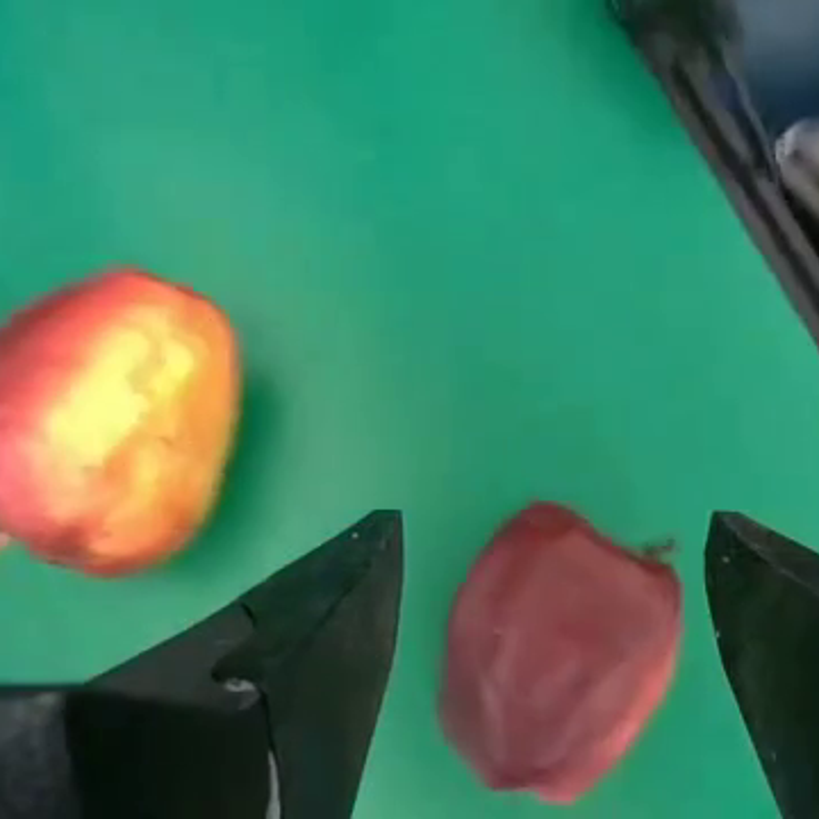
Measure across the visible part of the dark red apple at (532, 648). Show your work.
Real size ≈ 5.9 cm
Endpoints: (449, 618), (663, 696)
Size in the image = √((663 - 449)² + (696 - 618)²) = 228 px
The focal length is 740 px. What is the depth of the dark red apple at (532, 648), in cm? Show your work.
Distance = focal length × real size / size in the image = 740 × 5.9 / 228 = 19.1 cm
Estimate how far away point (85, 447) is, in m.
0.18
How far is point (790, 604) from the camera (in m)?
0.08
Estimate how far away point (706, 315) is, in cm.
27.7
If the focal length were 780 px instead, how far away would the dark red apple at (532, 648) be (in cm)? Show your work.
Distance = focal length × real size / size in the image = 780 × 5.9 / 228 = 20.2 cm
